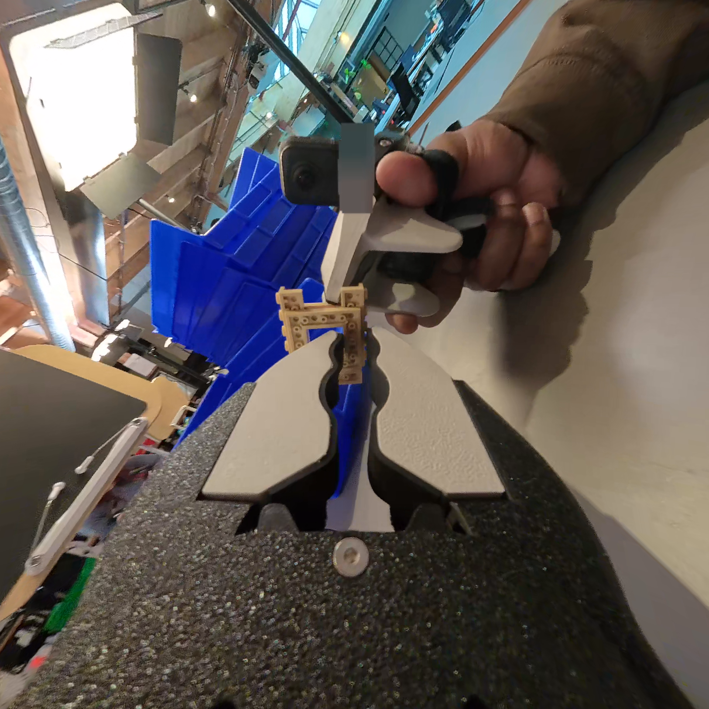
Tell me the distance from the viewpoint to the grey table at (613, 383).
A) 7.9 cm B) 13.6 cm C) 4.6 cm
B
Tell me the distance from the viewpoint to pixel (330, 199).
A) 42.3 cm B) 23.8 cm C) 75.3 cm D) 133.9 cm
B
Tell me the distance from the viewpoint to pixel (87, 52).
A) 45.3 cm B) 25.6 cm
A
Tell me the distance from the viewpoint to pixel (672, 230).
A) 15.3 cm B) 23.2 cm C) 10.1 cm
A
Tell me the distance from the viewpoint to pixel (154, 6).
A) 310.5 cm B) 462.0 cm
A
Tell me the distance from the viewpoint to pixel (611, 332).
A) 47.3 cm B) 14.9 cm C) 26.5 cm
B
